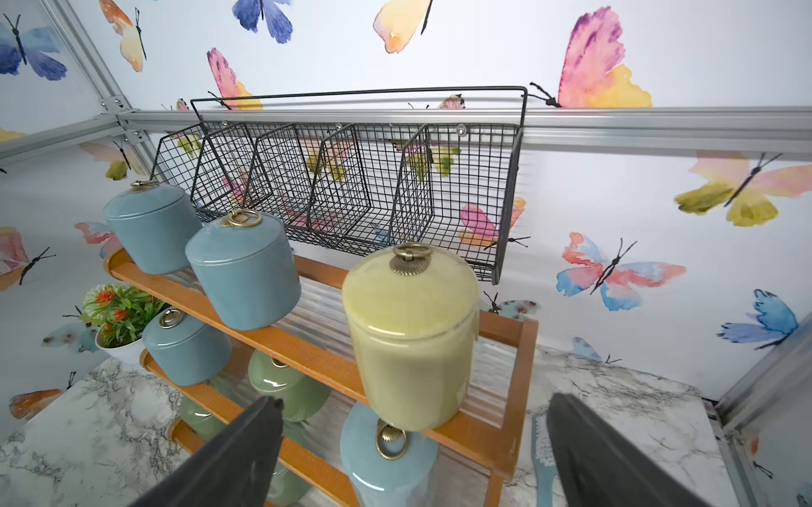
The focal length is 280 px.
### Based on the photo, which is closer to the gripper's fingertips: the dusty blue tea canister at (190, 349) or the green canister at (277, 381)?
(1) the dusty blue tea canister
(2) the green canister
2

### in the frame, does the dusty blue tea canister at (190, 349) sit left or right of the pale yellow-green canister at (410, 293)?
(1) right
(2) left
2

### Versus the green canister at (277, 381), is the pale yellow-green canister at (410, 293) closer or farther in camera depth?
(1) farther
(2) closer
2

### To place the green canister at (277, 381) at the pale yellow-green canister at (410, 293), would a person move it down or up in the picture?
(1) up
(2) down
1

